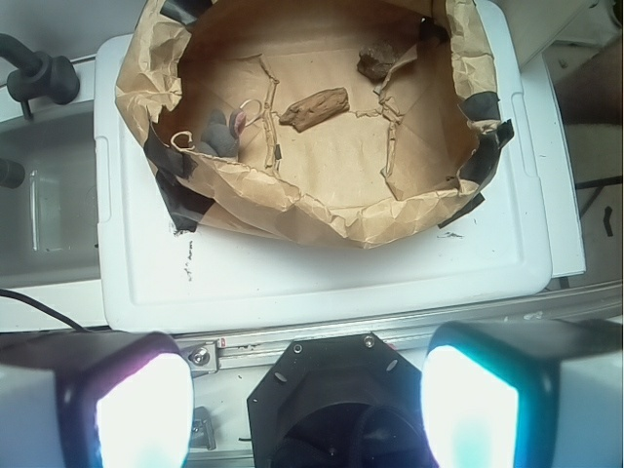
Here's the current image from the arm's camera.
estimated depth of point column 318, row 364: 259 millimetres
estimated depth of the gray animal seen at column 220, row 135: 255 millimetres
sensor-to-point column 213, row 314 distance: 283 millimetres
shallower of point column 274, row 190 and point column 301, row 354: point column 274, row 190
